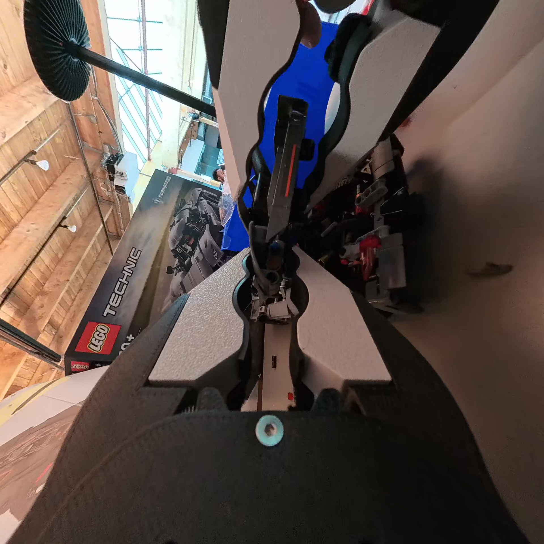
Tell me by how much the point at column 55, row 176 is farther from the camera than the point at column 529, row 315.
A: 34.6 cm
B: 339.7 cm
C: 74.1 cm
D: 158.6 cm
Answer:
B
Seen from the camera, which is farther off, the point at column 5, row 361 or the point at column 506, row 106?
A: the point at column 506, row 106
B: the point at column 5, row 361
Answer:
B
Which is more close to camera, the point at column 76, row 468 or the point at column 170, row 92?
A: the point at column 76, row 468
B: the point at column 170, row 92
Answer:
A
Need depth of the point at column 519, row 104 from the camera.
A: 22.3 cm
B: 11.5 cm
Answer:
B
How far is the point at column 55, row 176 from the point at column 506, row 106?
A: 1264.5 cm
B: 500.2 cm
C: 795.3 cm
Answer:
B
